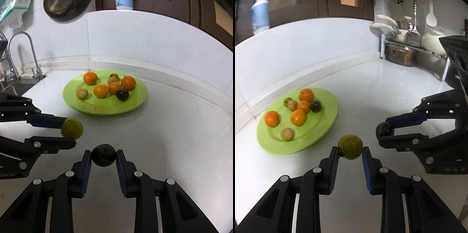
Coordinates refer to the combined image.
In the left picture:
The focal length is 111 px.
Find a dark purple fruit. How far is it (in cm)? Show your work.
Pixel: (103, 155)
Edge pixels: (103, 143), (103, 167)
Apparent span = 167 - 143 = 24 px
Real span ≈ 2.6 cm
Depth = focal length * real span / apparent span = 111 * 2.6 / 24 = 12.0 cm
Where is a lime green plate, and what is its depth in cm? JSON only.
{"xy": [137, 102], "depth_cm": 22.7}
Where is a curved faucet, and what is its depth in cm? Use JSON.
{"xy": [34, 54], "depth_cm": 32.8}
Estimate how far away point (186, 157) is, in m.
0.153
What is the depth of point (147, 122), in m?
0.212
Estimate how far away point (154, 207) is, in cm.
4.4
